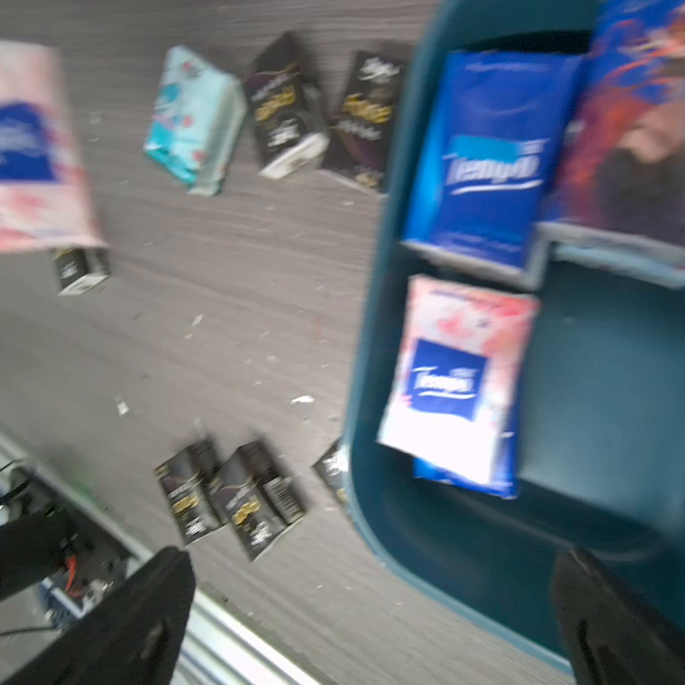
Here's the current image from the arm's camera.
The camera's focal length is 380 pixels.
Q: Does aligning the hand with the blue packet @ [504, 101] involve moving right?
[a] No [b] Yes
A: [b] Yes
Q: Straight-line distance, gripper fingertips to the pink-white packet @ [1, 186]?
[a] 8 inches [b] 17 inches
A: [a] 8 inches
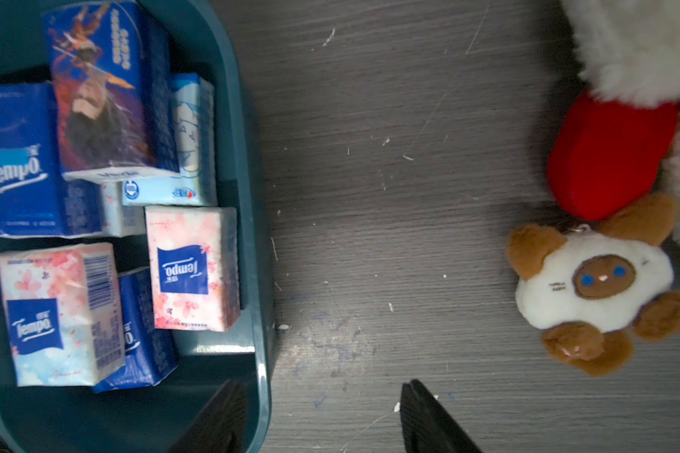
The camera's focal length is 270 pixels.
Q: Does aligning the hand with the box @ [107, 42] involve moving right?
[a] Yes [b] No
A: [b] No
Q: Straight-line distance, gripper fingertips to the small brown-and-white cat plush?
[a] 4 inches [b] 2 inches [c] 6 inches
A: [c] 6 inches
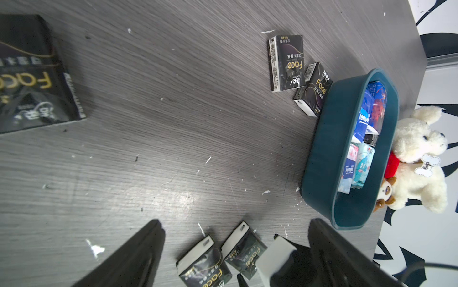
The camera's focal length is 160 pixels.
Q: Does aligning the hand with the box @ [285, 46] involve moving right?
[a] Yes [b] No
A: [a] Yes
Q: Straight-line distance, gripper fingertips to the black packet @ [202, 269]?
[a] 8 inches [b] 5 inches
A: [b] 5 inches
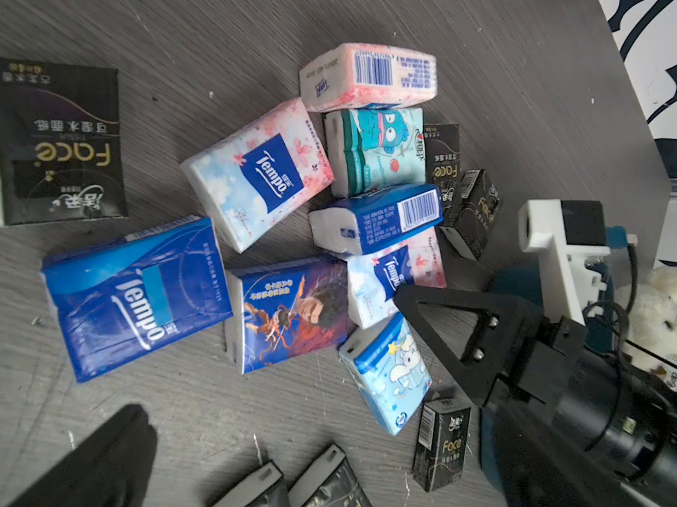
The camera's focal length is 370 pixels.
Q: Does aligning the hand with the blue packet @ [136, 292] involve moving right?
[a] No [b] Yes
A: [a] No
